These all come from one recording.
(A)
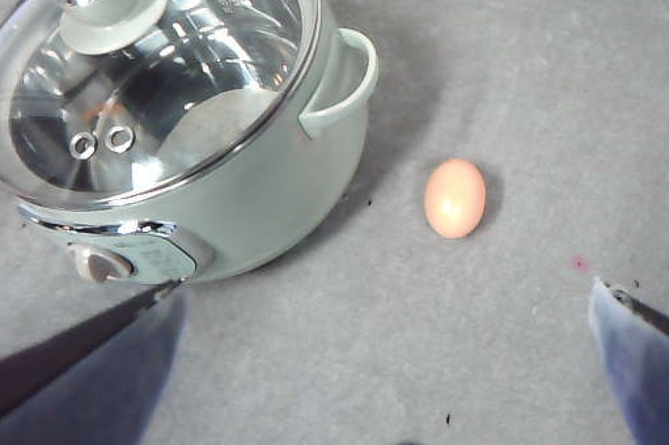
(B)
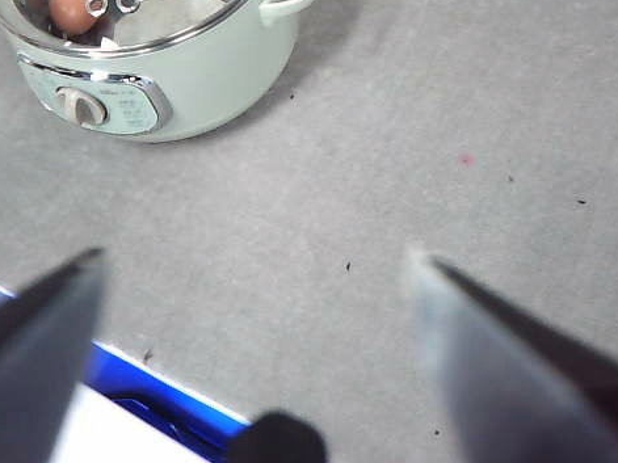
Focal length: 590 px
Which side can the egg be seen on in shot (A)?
right
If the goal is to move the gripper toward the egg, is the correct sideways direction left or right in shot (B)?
left
